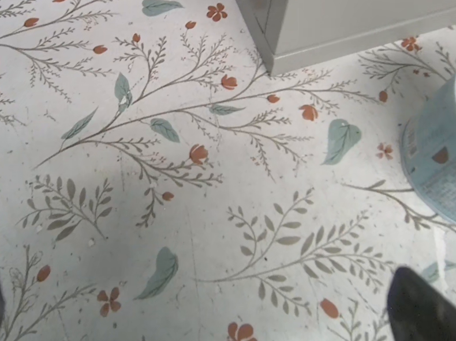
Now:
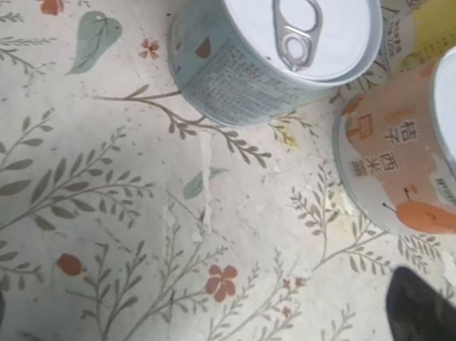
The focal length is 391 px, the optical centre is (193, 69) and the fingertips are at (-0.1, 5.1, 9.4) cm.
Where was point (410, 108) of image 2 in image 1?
out of view
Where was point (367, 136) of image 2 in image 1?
out of view
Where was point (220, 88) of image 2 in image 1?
[455, 190]
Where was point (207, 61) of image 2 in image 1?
[444, 166]
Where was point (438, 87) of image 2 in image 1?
out of view
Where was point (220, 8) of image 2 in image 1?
out of view
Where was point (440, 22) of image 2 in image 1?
out of view
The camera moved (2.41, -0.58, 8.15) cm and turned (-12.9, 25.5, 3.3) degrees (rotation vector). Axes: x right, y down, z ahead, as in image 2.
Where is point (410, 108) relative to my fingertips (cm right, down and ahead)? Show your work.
Same point in image 1: out of view, so can't triangulate
Depth by eye ≈ 16.8 cm
Right of the camera = (x − centre x) × depth / focal length = (410 − 193) × 16.8 / 391 = 9.3 cm
Down from the camera = (y − centre y) × depth / focal length = (108 − 69) × 16.8 / 391 = 1.7 cm
From the fingertips = (right, down, depth) − fingertips = (9.3, 1.7, 16.8) − (-0.1, 5.1, 9.4) = (9.4, -3.4, 7.4) cm
Would the fingertips close on that exact spot? no
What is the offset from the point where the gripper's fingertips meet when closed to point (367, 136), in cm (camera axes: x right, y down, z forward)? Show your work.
Same point in image 1: out of view, so can't triangulate
Depth by eye ≈ 18.8 cm
Right of the camera = (x − centre x) × depth / focal length = (367 − 193) × 18.8 / 391 = 8.4 cm
Down from the camera = (y − centre y) × depth / focal length = (136 − 69) × 18.8 / 391 = 3.2 cm
From the fingertips = (right, down, depth) − fingertips = (8.4, 3.2, 18.8) − (-0.1, 5.1, 9.4) = (8.5, -1.9, 9.4) cm
Would the fingertips close on that exact spot? no
